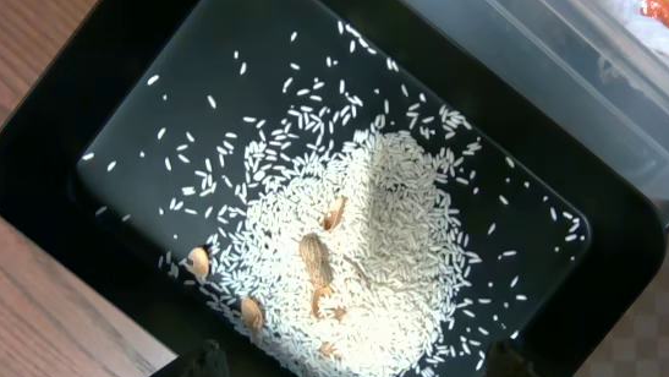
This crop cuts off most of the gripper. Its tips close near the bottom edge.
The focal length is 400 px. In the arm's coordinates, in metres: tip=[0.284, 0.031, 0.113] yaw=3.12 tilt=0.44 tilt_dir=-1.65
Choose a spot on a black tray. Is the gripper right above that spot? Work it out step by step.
Black tray: at (98, 67)
Spot straight below the gripper: (345, 280)
Gap right in the image ~ -0.120 m
Gap up in the image ~ 0.104 m
Image right, in the arm's axes = (cos(yaw), sin(yaw)) = (cos(3.12), sin(3.12)) = (-1.000, 0.022)
Image up, in the arm's axes = (-sin(yaw), cos(yaw)) = (-0.022, -1.000)
Move = gap right * image right + gap up * image up = -0.120 * (-1.000, 0.022) + 0.104 * (-0.022, -1.000) = (0.118, -0.107) m
New position = tip + move = (0.284, 0.031) + (0.118, -0.107) = (0.402, -0.076) m
Length of the move = sqrt(0.118**2 + (-0.107)**2) = 0.159 m
Lined up (within 0.02 m)? 0.159 >= 0.02, so no
